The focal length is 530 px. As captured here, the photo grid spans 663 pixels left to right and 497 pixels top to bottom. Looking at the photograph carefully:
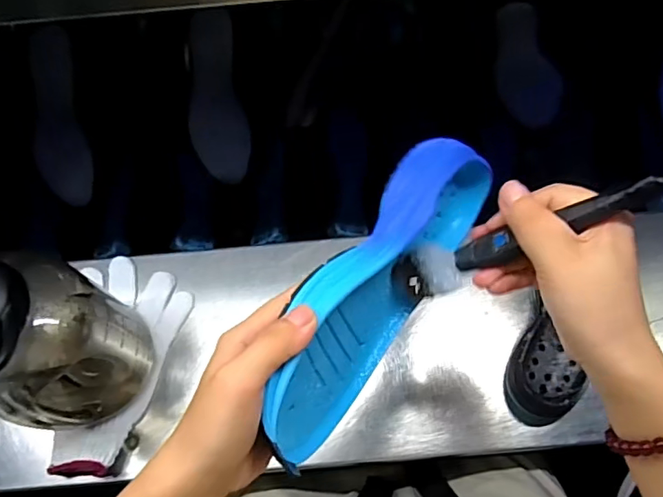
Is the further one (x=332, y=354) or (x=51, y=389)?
(x=51, y=389)

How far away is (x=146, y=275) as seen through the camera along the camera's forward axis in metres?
0.603

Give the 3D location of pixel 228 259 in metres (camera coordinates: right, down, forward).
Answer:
(-0.113, 0.013, 0.600)

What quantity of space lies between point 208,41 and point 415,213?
476mm

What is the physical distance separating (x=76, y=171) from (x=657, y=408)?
0.664 meters

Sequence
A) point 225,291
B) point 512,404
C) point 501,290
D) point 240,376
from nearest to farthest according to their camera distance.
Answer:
point 240,376
point 501,290
point 512,404
point 225,291

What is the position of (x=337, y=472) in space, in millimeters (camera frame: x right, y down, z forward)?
(7, 252, 580)

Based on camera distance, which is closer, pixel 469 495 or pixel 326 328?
pixel 326 328

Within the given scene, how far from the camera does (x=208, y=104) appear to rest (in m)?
0.697

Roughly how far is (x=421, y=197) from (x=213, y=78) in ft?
1.488

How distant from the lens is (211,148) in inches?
27.41

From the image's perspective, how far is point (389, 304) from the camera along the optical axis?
352 millimetres

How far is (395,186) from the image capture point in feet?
1.107

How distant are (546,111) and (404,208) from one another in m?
0.359

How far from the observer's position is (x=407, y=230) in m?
0.320

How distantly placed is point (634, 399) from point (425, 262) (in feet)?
0.460

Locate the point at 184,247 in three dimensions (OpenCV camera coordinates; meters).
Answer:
(-0.175, 0.001, 0.655)

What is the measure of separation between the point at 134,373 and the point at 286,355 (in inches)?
12.96

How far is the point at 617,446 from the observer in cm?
27.0

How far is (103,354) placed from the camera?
0.468 meters

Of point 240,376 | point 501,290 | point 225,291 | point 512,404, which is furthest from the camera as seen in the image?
point 225,291

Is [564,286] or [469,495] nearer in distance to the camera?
[564,286]

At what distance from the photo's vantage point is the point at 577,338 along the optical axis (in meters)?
0.263
